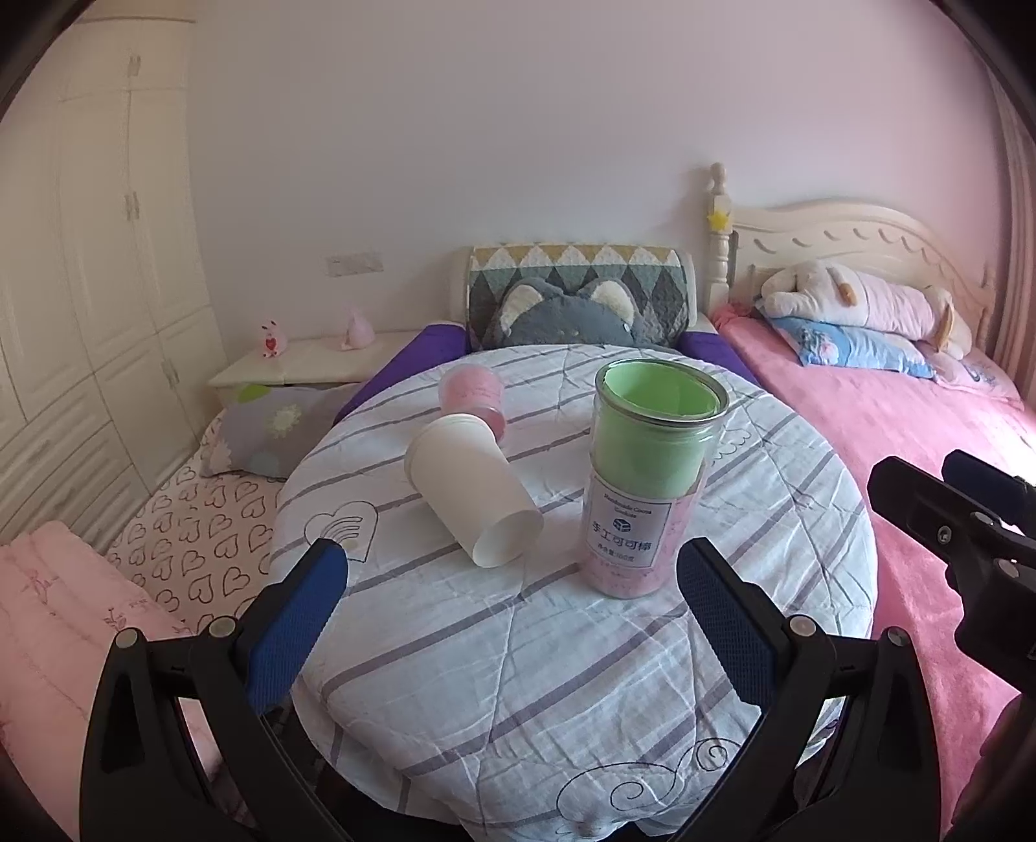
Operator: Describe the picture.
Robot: A two-jawed gripper faces a round, cloth-covered table holding a few cups and a clear labelled jar, in a bedroom with a pink bed and pale cabinets.
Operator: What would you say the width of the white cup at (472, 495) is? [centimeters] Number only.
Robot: 5.7
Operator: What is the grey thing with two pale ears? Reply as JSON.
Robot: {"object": "plush cushion"}
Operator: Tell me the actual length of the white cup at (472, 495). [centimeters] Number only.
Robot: 10.7
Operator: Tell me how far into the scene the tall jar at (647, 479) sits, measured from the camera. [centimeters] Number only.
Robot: 17.8
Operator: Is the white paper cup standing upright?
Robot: No, it's lying on its side.
